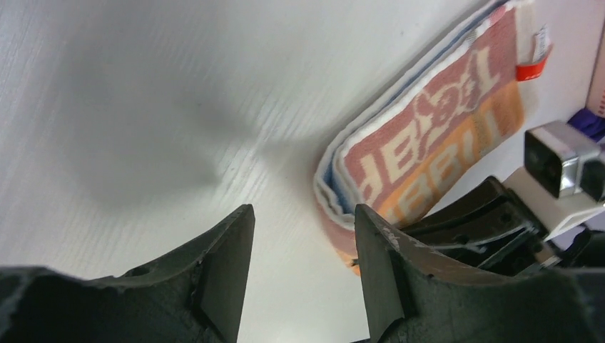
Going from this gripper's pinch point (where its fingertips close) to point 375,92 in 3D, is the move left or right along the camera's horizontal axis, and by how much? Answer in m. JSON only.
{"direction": "right", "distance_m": 0.045}

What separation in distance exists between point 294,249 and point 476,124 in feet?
0.609

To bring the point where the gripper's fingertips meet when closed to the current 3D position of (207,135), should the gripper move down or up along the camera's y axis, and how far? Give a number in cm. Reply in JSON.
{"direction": "up", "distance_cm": 3.5}

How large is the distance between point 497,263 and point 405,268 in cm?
19.8

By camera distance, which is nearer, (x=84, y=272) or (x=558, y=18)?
(x=84, y=272)

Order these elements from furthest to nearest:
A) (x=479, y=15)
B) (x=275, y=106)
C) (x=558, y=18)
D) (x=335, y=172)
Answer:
1. (x=558, y=18)
2. (x=479, y=15)
3. (x=335, y=172)
4. (x=275, y=106)

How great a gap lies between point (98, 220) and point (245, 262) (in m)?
0.064

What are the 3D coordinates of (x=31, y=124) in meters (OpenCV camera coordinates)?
(-0.092, -0.016, 0.102)

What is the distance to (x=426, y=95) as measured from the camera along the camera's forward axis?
207 mm

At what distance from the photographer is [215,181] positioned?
15.3cm

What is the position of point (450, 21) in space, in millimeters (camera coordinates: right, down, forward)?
(98, -103, 210)

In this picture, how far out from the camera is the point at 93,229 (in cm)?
12.8

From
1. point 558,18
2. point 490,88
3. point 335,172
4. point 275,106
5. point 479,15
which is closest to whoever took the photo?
point 275,106

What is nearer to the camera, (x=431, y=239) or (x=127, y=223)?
(x=127, y=223)

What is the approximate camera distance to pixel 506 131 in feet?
0.963

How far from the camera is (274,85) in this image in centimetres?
15.0

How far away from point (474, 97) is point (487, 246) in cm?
11.4

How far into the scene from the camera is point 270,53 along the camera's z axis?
14.1 cm

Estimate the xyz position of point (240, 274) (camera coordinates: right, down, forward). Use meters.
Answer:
(-0.025, 0.038, 0.116)

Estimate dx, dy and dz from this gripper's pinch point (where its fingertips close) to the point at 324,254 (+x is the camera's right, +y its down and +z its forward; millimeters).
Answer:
(16, 45, 93)

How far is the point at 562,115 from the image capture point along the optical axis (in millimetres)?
477

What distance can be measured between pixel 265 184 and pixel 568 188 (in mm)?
201

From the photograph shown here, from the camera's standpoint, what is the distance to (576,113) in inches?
20.36

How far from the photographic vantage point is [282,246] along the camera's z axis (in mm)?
207

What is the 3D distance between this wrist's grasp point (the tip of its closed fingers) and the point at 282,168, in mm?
36

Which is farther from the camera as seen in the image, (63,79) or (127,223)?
(127,223)

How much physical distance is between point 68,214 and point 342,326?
28.4 cm
